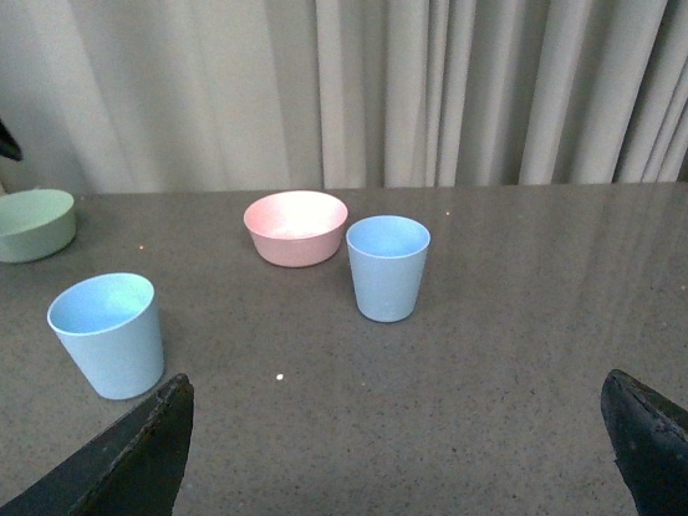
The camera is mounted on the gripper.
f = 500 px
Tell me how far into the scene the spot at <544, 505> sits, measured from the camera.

30.9 centimeters.

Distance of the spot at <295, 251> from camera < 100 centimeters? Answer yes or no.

Yes.

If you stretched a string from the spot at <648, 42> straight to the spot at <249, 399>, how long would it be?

63.1 centimeters.

